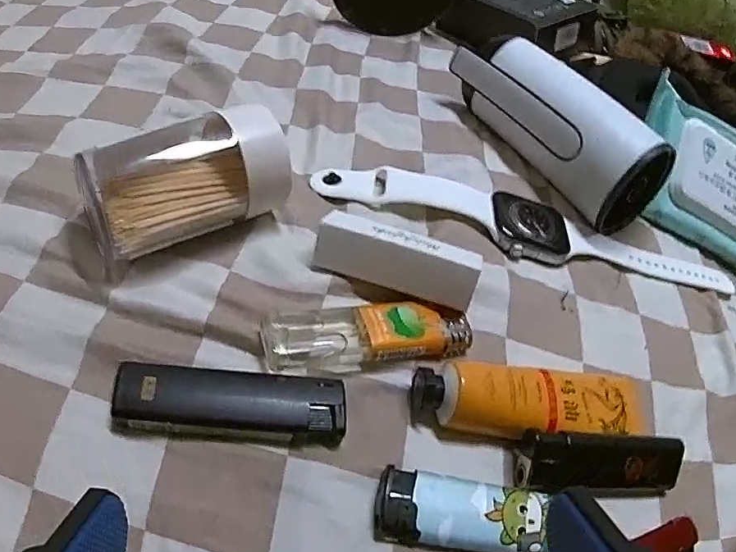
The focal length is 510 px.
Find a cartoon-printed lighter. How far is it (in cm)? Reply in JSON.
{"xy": [417, 506], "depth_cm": 15.3}
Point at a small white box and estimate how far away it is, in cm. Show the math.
Position in the image: (417, 266)
Edge pixels: (317, 235), (475, 284)
Span in pixels = √((475 - 317)² + (284 - 235)²) = 165 px
Physical span ≈ 6.4 cm
Distance = focal length × physical span / span in pixels = 510 × 6.4 / 165 = 19.8 cm
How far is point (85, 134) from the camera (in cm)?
22.4
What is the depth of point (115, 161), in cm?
17.7
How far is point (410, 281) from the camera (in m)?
0.192
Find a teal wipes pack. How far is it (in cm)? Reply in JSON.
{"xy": [722, 199], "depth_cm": 24.0}
